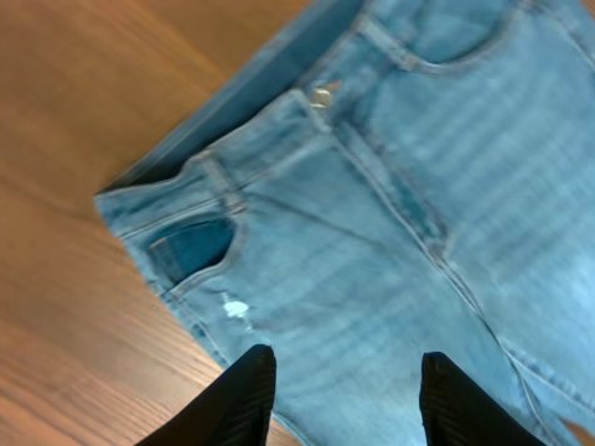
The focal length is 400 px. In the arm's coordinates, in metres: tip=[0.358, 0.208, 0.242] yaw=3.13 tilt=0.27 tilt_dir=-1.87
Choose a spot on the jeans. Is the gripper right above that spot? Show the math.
Jeans: pixel (419, 196)
Going straight down, the gripper lands at: (326, 205)
Gap right in the picture ≈ 0.079 m
Gap up in the picture ≈ 0.008 m
Picture right, in the arm's axes = (cos(yaw), sin(yaw)) = (cos(3.13), sin(3.13)) = (-1.000, 0.012)
Picture up, in the arm's axes = (-sin(yaw), cos(yaw)) = (-0.012, -1.000)
Move = gap right * picture right + gap up * picture up = 0.079 * (-1.000, 0.012) + 0.008 * (-0.012, -1.000) = (-0.079, -0.007) m
New position = tip + move = (0.358, 0.208) + (-0.079, -0.007) = (0.279, 0.201) m
Length of the move = sqrt((-0.079)^2 + (-0.007)^2) = 0.079 m
Lined up (within 0.02 m)? 0.079 >= 0.02, so no
